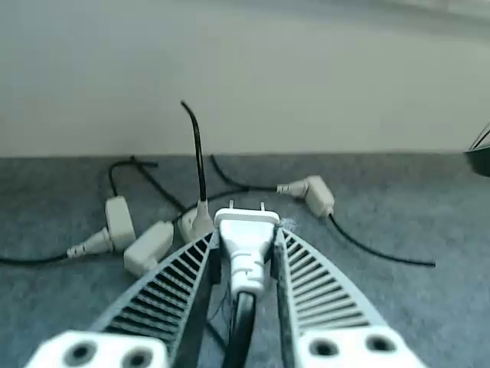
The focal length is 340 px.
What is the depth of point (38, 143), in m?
0.434
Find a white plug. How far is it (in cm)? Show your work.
Pixel: (143, 254)
Edges: (128, 270), (173, 227)
Size in the image = sqrt((173 - 128)**2 + (270 - 227)**2) = 62 px
Actual size ~ 5.4 cm
Distance = focal length * actual size / size in the image = 340 * 5.4 / 62 = 29.6 cm
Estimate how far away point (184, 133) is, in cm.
48.0
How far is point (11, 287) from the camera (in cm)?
28.9
